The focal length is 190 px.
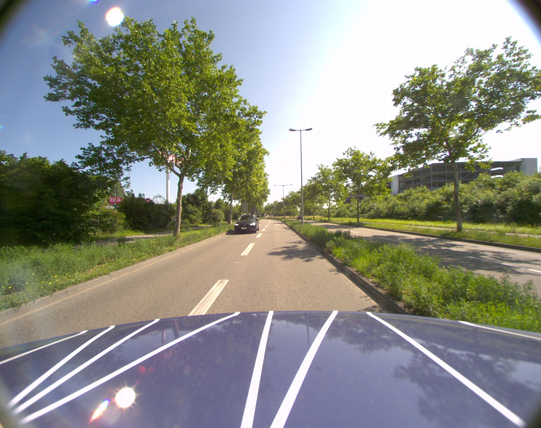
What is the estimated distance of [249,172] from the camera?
2427cm

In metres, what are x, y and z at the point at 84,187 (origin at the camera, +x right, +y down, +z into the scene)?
(-12.36, -1.90, 12.55)

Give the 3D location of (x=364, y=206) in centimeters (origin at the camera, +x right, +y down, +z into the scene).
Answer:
(2541, -259, 5198)

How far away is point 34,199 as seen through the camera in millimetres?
10625

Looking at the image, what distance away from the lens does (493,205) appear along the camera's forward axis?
783 inches

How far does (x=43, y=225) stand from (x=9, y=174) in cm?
303

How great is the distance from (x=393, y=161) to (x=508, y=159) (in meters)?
110

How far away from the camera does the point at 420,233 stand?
1307 centimetres

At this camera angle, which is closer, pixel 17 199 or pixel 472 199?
pixel 17 199

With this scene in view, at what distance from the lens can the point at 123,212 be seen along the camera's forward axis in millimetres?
18015

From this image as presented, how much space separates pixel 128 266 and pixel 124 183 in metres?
9.74

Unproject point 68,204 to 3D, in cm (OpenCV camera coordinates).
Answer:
(-1163, -67, 1088)

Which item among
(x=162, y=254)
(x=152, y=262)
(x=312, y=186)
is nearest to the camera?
(x=152, y=262)

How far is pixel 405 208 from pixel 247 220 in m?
29.6

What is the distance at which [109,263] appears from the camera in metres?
6.15

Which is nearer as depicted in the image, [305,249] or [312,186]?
[305,249]

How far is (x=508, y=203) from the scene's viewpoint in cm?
1926

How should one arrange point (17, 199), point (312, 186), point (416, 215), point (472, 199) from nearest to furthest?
point (17, 199) < point (472, 199) < point (416, 215) < point (312, 186)

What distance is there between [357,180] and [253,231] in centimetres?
1692

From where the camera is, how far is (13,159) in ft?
33.5

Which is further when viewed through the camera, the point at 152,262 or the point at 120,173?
the point at 120,173

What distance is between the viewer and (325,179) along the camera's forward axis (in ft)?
137

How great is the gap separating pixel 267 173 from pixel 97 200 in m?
21.2
